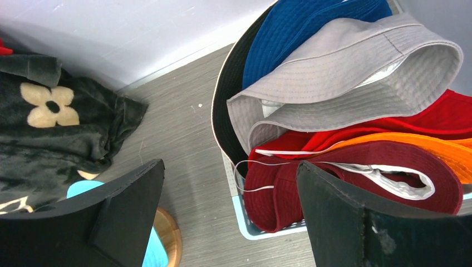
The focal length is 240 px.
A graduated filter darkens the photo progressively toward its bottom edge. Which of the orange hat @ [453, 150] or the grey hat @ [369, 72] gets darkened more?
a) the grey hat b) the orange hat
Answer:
b
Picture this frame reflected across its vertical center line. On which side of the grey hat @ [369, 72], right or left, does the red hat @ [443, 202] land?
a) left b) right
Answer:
a
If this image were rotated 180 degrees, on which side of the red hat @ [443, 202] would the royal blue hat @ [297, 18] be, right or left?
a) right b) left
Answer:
a
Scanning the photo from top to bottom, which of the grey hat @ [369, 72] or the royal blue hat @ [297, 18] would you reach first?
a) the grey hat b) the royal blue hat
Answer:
b
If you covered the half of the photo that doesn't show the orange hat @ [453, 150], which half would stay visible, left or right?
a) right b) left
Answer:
a
